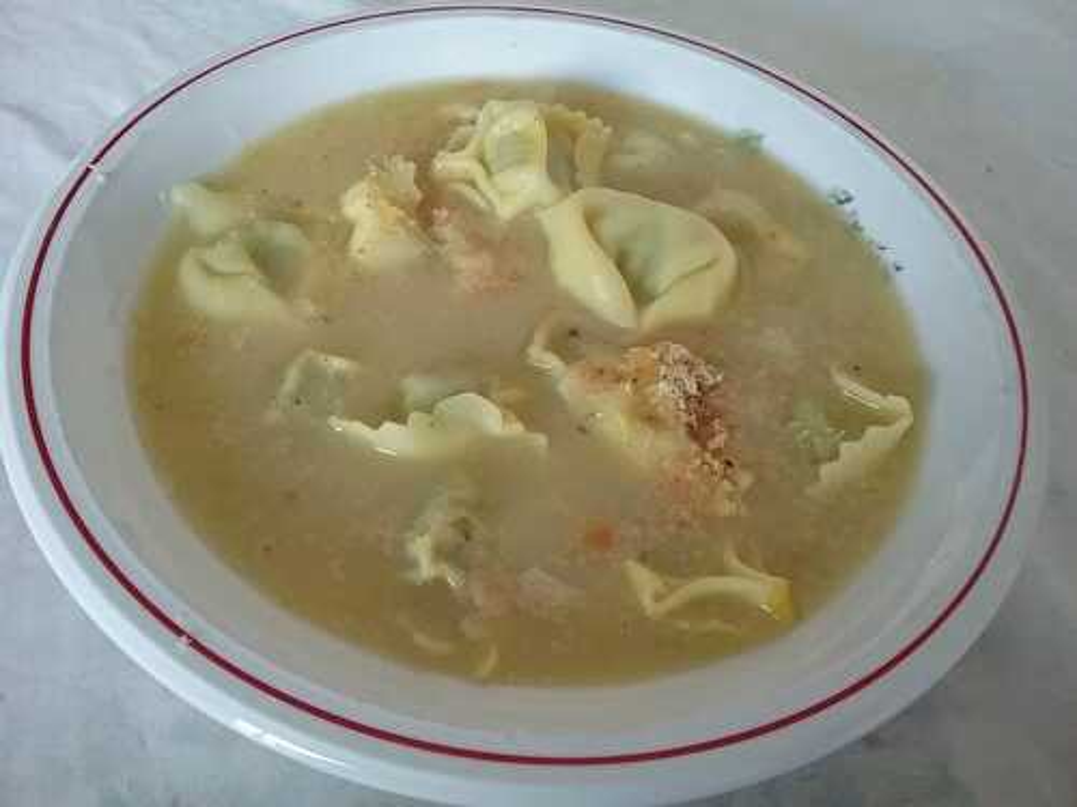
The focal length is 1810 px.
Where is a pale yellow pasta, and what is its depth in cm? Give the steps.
Pixel: (442, 429)
Edges: (334, 429), (543, 435)
Span in the image = √((543 - 334)² + (435 - 429)²) = 209 px
Real span ≈ 4.2 cm
Distance from the camera = focal length × real span / span in the image = 1810 × 4.2 / 209 = 36.4 cm
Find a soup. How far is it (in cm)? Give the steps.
Pixel: (524, 379)
Edges: (136, 328), (912, 437)
Span in the image = √((912 - 136)² + (437 - 328)²) = 784 px
Real span ≈ 16.4 cm
Distance from the camera = focal length × real span / span in the image = 1810 × 16.4 / 784 = 37.9 cm
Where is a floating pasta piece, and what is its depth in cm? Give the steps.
Pixel: (651, 414)
Edges: (541, 326), (746, 487)
Span in the image = √((746 - 541)² + (487 - 326)²) = 261 px
Real span ≈ 5.3 cm
Distance from the camera = focal length × real span / span in the image = 1810 × 5.3 / 261 = 36.8 cm
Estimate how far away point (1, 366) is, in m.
0.340
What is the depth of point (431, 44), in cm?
44.8
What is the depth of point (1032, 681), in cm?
35.8
